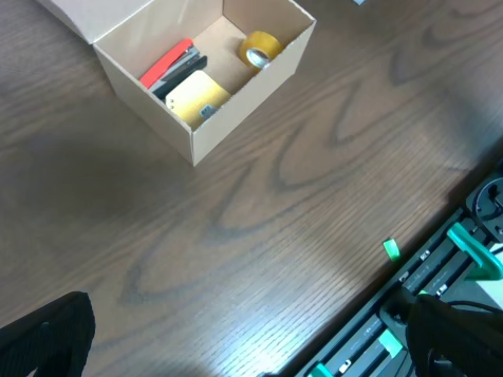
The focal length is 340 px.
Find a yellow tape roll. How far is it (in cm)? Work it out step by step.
Position in the image: (260, 46)
Opposite edges: (246, 62), (273, 35)
Span in pixels = √((273 - 246)² + (62 - 35)²) = 38 px
Real span ≈ 4.8 cm
Depth = focal length · real span / span in pixels = 340 · 4.8 / 38 = 42.9 cm
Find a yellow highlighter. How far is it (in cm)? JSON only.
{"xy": [197, 98], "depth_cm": 42.3}
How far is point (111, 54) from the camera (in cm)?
36.4
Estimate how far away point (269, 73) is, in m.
0.376
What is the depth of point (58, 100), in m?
0.415
